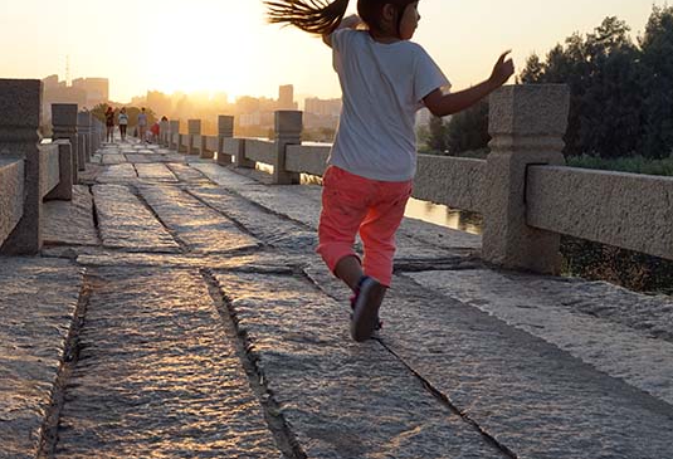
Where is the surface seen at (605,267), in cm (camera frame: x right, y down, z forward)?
(263, 39, 915)

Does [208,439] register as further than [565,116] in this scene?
No

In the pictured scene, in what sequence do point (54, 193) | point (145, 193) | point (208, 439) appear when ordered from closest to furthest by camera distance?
point (208, 439), point (54, 193), point (145, 193)

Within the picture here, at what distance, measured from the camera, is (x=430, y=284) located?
5.33 meters

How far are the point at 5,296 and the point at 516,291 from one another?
2.84m

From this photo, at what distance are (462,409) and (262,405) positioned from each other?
0.65 meters

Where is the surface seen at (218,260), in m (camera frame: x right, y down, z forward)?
(-0.78, 0.21, 5.82)

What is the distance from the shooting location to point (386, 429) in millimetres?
2673

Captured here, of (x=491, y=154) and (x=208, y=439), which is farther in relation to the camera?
(x=491, y=154)

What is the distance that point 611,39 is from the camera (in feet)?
104

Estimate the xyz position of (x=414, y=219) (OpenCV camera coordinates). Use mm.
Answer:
(744, -91, 8816)

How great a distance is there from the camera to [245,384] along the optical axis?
305 cm

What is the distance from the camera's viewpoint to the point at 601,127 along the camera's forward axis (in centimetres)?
2776

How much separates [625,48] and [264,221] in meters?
24.9

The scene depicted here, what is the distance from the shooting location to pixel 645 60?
2851 centimetres

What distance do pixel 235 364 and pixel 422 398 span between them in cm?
72

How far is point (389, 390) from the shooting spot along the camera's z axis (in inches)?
121

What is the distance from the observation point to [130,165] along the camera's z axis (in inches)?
757

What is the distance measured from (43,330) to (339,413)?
1511 millimetres

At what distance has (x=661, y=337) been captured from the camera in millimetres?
4323

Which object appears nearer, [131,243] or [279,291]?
[279,291]

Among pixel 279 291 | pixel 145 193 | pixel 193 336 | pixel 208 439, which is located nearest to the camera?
pixel 208 439

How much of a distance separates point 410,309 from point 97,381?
1936mm
